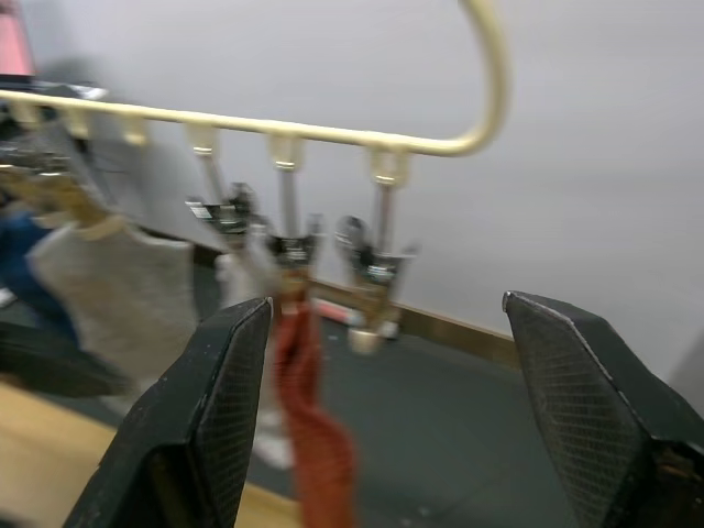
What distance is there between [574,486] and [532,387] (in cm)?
2.1

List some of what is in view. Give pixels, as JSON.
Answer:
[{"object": "empty silver clip", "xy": [374, 264]}, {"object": "red sock", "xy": [314, 418]}]

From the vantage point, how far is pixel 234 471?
7.2 cm

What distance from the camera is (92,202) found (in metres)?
0.217

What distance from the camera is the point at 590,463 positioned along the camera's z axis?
0.225ft

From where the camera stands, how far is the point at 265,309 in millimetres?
99

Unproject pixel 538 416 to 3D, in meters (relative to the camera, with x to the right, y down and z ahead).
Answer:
(0.038, 0.032, 0.088)

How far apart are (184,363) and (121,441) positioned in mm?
15

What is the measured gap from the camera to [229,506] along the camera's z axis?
7.0 cm

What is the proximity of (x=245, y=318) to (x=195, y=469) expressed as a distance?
3.1 centimetres

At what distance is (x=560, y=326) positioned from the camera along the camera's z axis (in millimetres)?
80

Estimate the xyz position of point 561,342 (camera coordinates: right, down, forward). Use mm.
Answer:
(39, 15, 79)

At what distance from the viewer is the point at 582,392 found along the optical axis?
0.071 m

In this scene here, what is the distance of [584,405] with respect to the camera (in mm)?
70
